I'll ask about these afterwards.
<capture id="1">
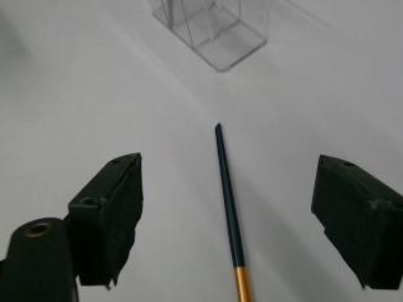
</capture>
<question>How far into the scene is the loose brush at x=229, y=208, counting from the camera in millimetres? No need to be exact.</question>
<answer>190</answer>
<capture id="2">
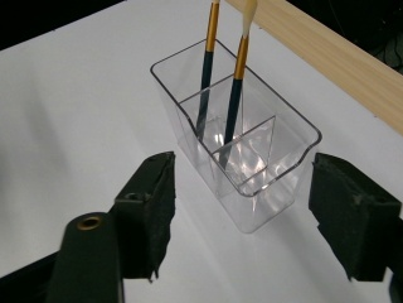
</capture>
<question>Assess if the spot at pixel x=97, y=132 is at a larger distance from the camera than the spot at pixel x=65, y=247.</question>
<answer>yes</answer>
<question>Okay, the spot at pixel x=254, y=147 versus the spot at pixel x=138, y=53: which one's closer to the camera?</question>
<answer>spot at pixel x=254, y=147</answer>
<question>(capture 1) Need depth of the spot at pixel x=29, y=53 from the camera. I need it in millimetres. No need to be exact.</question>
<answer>317</answer>
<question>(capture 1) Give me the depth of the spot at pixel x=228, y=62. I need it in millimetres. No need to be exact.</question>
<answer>248</answer>
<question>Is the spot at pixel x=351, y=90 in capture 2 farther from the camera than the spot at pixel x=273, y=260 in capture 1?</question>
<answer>yes</answer>
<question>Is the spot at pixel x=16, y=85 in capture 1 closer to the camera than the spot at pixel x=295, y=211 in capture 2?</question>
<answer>no</answer>
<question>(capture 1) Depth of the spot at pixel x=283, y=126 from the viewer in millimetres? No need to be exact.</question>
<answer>214</answer>
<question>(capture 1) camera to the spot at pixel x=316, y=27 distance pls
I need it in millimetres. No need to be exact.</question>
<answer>255</answer>
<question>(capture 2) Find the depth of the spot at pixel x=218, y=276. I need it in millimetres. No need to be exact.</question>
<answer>224</answer>
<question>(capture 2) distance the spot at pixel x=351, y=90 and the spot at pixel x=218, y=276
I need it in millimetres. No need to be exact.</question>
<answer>283</answer>
